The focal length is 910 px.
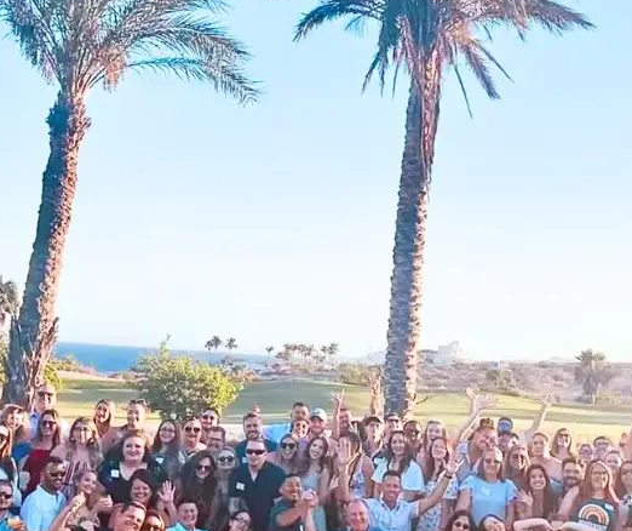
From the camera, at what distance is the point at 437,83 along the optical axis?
54.8ft

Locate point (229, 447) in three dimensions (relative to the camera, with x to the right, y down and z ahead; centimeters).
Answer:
(-92, 195, 966)

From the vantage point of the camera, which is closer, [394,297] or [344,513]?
[344,513]

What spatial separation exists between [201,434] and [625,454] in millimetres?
4939

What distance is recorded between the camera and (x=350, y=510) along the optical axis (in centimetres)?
834

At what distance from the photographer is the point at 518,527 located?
8.40 metres

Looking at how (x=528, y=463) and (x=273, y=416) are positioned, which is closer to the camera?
(x=528, y=463)

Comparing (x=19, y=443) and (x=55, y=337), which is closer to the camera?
(x=19, y=443)

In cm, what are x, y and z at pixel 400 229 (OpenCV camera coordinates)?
(154, -64, 1678)

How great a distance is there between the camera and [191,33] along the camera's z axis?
686 inches

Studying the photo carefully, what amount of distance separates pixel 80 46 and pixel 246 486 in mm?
9976

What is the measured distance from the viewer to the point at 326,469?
32.6ft

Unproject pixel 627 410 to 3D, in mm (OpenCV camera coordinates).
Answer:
(20155, 9350, 58092)

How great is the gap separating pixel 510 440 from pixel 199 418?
3.66m

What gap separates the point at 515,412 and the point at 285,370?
36.4 m

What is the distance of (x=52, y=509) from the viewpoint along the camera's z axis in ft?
27.5

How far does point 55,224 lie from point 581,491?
10.6 m

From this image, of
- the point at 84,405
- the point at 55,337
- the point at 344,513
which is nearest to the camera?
the point at 344,513

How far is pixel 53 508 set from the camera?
8392mm

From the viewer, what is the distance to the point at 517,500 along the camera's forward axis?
8555 mm

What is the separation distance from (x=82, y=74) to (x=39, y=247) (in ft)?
10.3

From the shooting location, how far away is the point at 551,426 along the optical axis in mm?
38090

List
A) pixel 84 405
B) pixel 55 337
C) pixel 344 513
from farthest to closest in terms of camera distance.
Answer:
1. pixel 84 405
2. pixel 55 337
3. pixel 344 513
